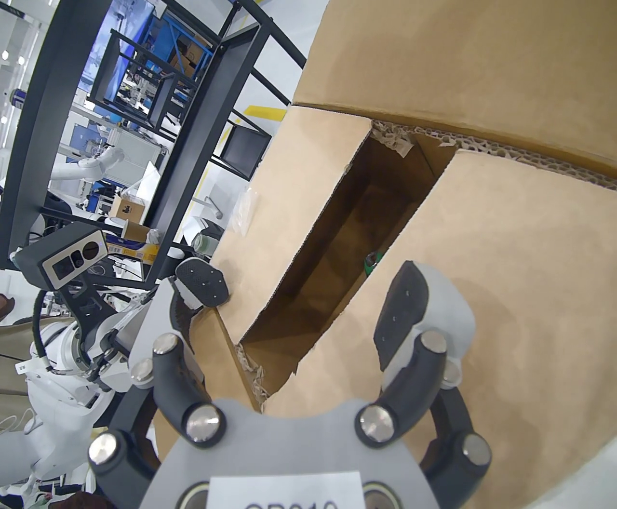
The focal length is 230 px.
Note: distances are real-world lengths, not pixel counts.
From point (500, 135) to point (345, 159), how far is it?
0.304ft

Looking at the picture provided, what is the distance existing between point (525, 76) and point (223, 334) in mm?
277

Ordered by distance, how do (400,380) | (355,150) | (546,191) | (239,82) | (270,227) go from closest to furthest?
(400,380) < (546,191) < (355,150) < (270,227) < (239,82)

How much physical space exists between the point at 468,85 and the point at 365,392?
6.81 inches

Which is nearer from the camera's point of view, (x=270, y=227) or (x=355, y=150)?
(x=355, y=150)

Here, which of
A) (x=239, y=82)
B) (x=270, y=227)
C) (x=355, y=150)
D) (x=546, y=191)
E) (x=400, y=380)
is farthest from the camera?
(x=239, y=82)

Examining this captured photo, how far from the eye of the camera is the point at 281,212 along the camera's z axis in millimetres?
214

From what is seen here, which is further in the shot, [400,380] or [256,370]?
[256,370]

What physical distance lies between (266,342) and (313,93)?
0.25m

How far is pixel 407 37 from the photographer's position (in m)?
0.14

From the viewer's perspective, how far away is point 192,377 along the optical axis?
0.237 feet

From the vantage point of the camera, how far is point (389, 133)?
15.7cm

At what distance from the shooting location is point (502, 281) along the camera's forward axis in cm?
9.8

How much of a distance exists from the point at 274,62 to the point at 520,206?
8.927 feet

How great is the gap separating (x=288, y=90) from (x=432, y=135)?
2.12 metres

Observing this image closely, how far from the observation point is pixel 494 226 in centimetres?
10.4

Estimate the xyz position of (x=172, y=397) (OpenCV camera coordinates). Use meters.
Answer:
(-0.033, 0.036, 0.064)

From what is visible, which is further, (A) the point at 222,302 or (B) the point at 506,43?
(A) the point at 222,302

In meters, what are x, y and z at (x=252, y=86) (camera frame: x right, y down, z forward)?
(-0.453, -1.780, 2.302)

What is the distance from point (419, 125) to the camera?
0.14 metres

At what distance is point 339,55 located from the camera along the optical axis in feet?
0.61

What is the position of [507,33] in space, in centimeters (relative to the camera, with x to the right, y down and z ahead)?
(10.2, -11.1, 9.5)

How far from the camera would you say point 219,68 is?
2.456 ft
